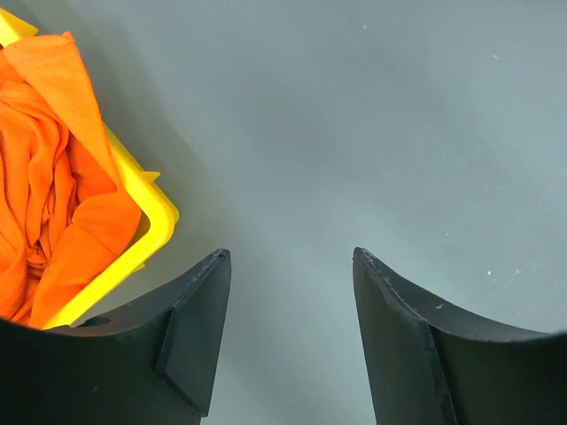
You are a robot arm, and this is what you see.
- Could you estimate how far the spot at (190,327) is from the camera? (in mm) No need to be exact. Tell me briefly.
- Maybe 94 mm.
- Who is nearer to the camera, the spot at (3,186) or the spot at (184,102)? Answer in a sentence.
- It looks like the spot at (3,186) is nearer.
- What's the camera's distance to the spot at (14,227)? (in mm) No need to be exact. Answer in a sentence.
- The depth is 225 mm.
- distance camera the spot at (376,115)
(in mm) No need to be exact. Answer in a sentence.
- That's 263 mm.
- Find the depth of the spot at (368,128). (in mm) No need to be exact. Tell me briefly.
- Somewhere near 265 mm.
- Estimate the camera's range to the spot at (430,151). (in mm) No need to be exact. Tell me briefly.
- Somewhere near 263 mm.
